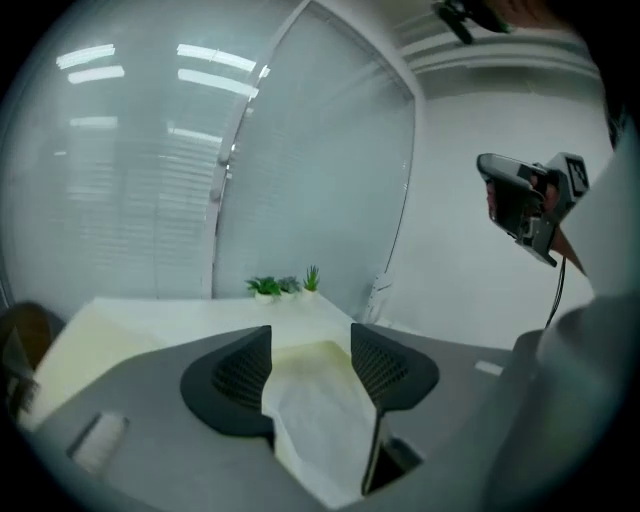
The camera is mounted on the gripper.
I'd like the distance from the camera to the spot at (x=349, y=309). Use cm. roughly 95.8 cm
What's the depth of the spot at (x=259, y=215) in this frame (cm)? roughly 47.2 cm
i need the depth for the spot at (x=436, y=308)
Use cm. roughly 86.3 cm
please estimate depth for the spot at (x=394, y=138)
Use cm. roughly 76.2 cm
